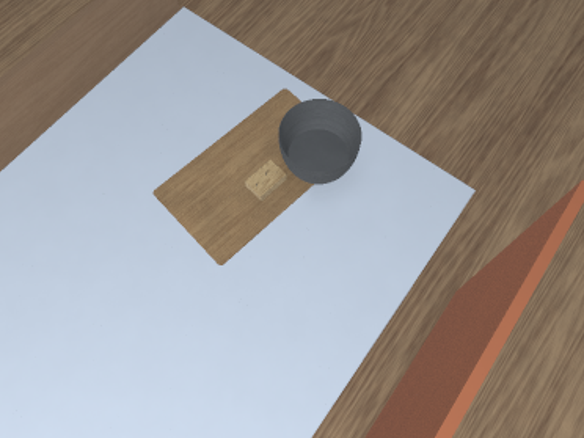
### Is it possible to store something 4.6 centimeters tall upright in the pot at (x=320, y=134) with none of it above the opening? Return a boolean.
true

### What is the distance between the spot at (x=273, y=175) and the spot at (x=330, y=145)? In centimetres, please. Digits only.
14.9

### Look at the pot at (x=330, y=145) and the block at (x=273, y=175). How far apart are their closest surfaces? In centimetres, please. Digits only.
1.2

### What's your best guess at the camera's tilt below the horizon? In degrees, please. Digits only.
69

